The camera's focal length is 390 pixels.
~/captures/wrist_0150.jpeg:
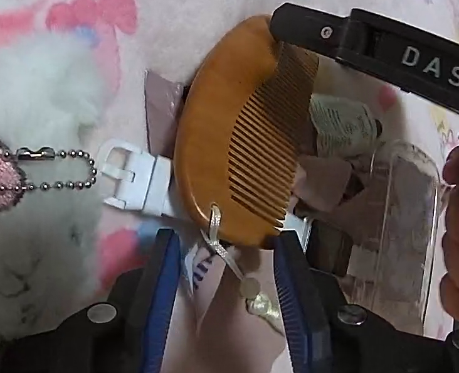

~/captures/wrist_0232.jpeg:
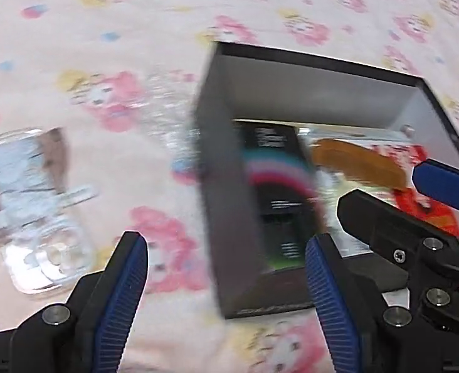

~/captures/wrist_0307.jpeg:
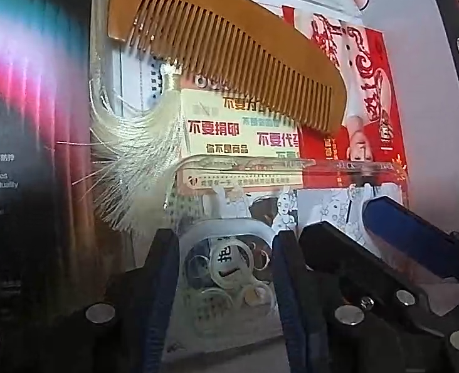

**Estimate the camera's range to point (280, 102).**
17.0 centimetres

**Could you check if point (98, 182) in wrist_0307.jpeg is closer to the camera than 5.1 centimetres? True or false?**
False

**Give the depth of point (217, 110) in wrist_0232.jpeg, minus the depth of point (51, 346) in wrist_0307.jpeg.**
27.4 centimetres

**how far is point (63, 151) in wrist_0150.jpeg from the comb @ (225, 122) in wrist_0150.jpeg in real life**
5.6 centimetres

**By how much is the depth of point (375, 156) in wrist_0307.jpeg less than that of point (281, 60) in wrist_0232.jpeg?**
18.7 centimetres

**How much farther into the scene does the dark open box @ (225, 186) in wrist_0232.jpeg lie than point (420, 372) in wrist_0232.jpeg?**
25.5 centimetres

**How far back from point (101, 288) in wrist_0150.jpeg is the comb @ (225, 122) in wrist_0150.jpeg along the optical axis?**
2.3 centimetres

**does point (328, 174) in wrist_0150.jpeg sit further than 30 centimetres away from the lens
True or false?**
False

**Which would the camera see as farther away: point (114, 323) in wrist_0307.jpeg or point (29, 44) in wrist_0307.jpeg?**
Point (29, 44) in wrist_0307.jpeg

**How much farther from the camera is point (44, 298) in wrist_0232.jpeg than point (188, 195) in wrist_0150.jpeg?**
15.5 centimetres

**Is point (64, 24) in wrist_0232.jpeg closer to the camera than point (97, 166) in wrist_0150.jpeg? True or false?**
False

